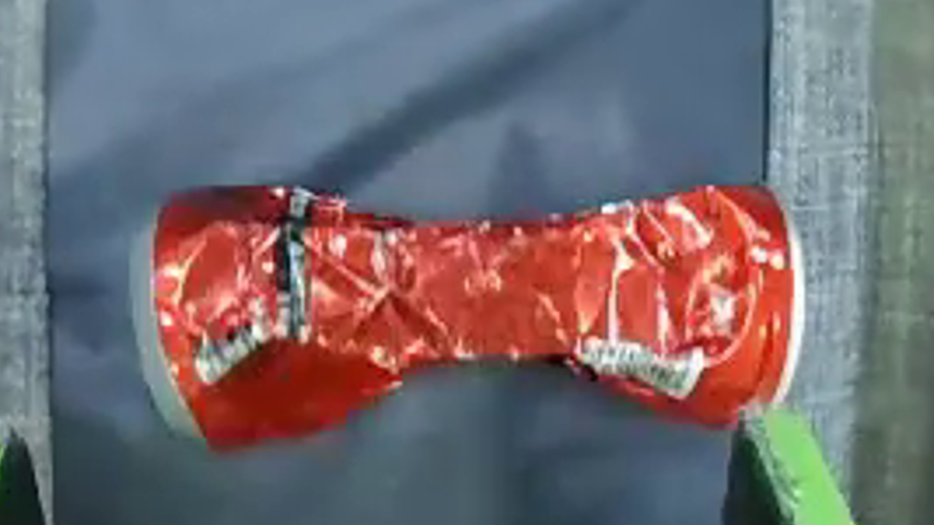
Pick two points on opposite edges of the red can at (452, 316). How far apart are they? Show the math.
True size ≈ 12.4 cm
Edges: (152, 319), (799, 314)
Apparent size = √((799 − 152)² + (319 − 314)²) = 647 px
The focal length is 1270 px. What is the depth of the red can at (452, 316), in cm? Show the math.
Distance from the camera = focal length × true size ÷ apparent size = 1270 × 12.4 ÷ 647 = 24.3 cm
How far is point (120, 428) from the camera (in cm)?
27.1
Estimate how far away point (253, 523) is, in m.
0.27
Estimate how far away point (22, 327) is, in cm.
26.6
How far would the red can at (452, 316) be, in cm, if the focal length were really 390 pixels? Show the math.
Distance from the camera = focal length × true size ÷ apparent size = 390 × 12.4 ÷ 647 = 7.5 cm
